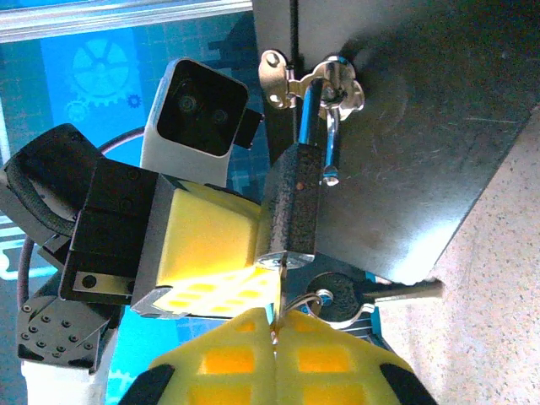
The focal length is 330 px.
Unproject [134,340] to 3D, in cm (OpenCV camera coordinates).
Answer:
(-28.2, 27.7, 67.6)

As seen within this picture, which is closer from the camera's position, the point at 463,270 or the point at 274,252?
the point at 274,252

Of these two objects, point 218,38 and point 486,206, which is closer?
point 486,206

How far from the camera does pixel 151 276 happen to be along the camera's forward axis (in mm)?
116

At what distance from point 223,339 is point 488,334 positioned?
0.980 ft

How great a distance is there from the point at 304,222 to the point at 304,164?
0.052 ft

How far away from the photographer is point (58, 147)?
0.21 metres

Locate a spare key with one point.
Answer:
(337,295)

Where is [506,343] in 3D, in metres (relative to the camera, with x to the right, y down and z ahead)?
(0.188, 0.110, 0.261)

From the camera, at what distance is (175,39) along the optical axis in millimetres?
680

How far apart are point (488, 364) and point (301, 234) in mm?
306

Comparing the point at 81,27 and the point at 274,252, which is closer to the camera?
the point at 274,252

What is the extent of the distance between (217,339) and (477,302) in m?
0.30

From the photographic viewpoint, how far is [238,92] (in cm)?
17.8

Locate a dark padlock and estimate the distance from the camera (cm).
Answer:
(291,202), 8.4 cm

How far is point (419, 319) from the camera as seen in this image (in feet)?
1.39

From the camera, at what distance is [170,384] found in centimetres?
5.8

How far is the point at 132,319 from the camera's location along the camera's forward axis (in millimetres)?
675

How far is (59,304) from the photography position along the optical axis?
224 millimetres
